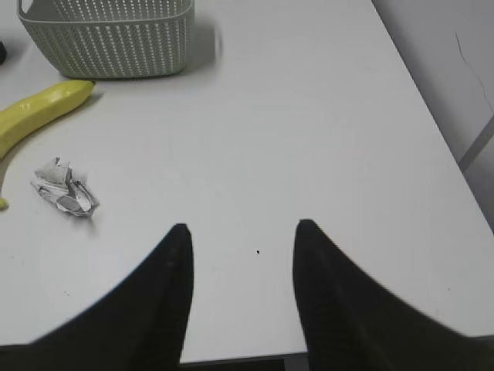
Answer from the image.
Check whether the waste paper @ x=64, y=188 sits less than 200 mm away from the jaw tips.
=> no
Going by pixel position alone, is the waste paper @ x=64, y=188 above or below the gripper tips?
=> above
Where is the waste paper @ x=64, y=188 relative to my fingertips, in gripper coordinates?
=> left: 184 mm; down: 108 mm; forward: 261 mm
